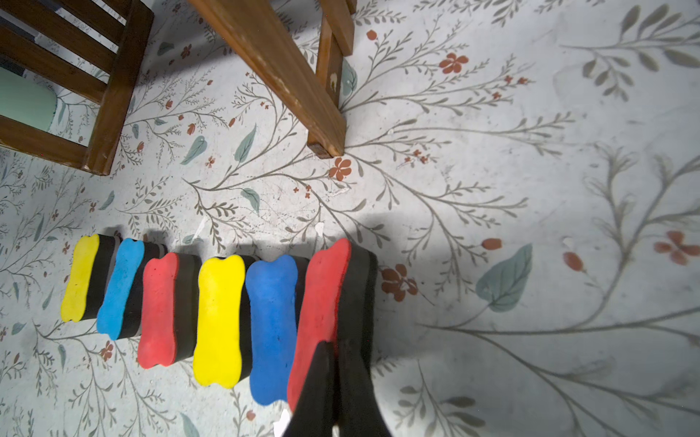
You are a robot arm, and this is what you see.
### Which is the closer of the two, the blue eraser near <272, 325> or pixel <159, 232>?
The blue eraser near <272, 325> is closer to the camera.

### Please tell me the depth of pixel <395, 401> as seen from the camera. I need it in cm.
It's about 12.5 cm away.

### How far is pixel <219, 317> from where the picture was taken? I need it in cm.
15.1 cm, roughly.

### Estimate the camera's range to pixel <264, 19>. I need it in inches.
3.7 in or so.

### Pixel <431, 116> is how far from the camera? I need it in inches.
I'd estimate 6.0 in.

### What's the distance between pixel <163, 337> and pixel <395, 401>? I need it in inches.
Straight line: 6.0 in.

